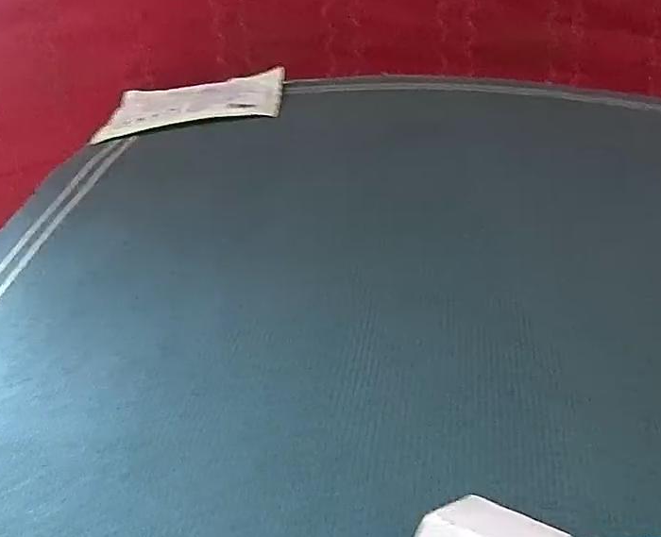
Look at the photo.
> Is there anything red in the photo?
Yes, there is.
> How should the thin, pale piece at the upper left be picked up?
Grip it gently by a raised edge so that it doesn't crease or tear.
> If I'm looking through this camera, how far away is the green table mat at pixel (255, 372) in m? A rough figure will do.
Looks like 0.19 meters.
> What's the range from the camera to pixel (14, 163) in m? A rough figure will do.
Maybe 0.59 meters.
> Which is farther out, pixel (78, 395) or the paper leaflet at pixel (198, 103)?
the paper leaflet at pixel (198, 103)
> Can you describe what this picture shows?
A pale, slightly curled piece of paper lies at the edge of a blue-green surface with pale border lines, with red material beyond it and part of a white object at the bottom of the view.
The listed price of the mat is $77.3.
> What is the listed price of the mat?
The mat's listed price is $77.3.
